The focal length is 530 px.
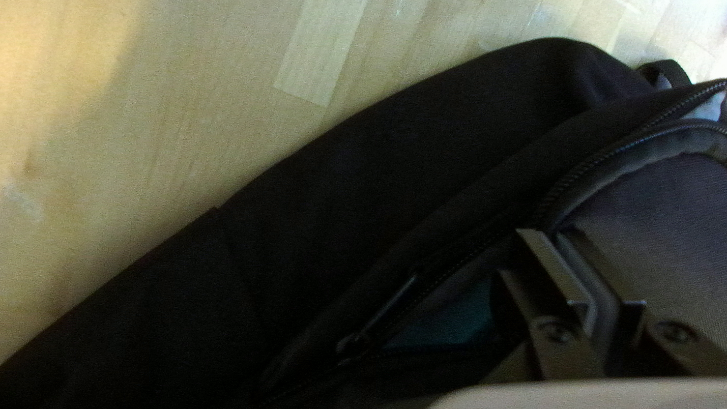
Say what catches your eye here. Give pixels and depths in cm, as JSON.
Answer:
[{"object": "backpack", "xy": [395, 179], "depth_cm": 25.2}]

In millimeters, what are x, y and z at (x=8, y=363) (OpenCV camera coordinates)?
(-147, 66, 211)

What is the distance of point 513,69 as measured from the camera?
0.887 ft

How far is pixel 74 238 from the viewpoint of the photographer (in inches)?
8.65

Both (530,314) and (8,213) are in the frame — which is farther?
(8,213)

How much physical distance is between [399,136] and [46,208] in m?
0.156

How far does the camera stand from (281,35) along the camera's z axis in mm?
229

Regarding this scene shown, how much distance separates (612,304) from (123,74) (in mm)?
188

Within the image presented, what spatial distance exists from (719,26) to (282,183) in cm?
28.1

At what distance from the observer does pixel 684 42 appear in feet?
1.074

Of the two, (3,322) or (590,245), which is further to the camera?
(3,322)

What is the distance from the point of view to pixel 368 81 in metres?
0.252

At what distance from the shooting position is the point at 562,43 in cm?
27.9

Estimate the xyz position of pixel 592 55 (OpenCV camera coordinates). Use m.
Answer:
(0.115, -0.075, 0.282)

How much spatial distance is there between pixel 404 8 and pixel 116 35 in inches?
4.88

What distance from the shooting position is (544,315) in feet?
0.401

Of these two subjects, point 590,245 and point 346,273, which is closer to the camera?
point 590,245

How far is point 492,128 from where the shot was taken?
264mm
